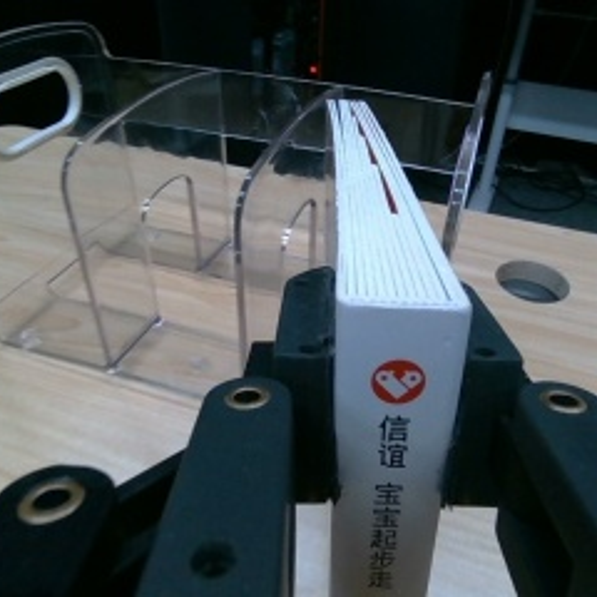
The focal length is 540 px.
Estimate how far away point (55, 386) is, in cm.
28.6
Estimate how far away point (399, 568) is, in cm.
9.1
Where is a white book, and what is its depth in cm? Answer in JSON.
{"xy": [401, 304], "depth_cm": 6.9}
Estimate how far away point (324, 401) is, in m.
0.08
